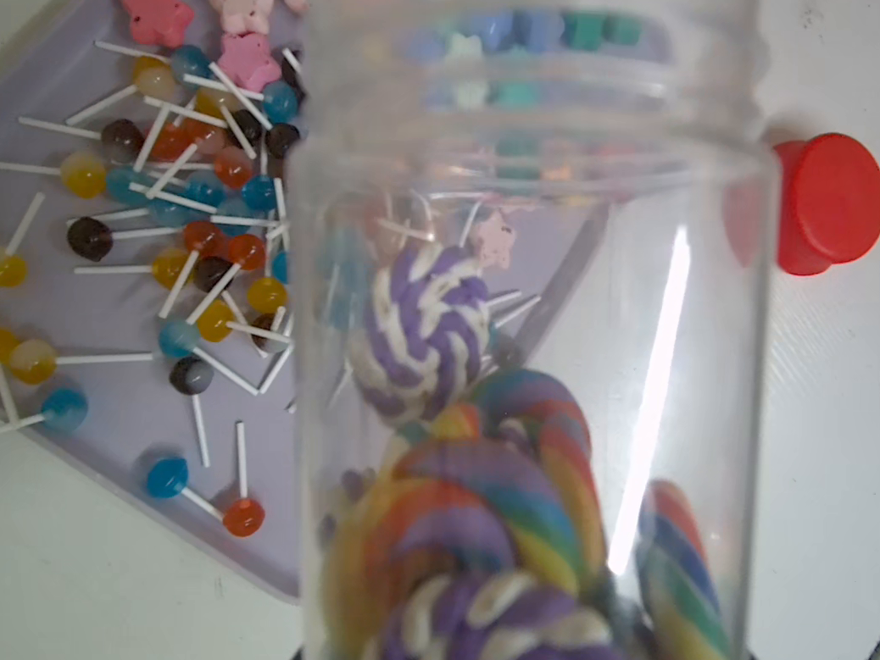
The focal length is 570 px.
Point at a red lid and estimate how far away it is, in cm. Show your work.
Position in the image: (834, 196)
Opposite edges: (830, 134), (832, 264)
Apparent size = sqrt((832 - 830)**2 + (264 - 134)**2) = 130 px
Actual size ~ 6.5 cm
Distance from the camera = focal length * actual size / apparent size = 570 * 6.5 / 130 = 28.5 cm
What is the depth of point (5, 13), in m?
0.217
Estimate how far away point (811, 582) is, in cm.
32.3
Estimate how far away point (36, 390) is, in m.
0.215
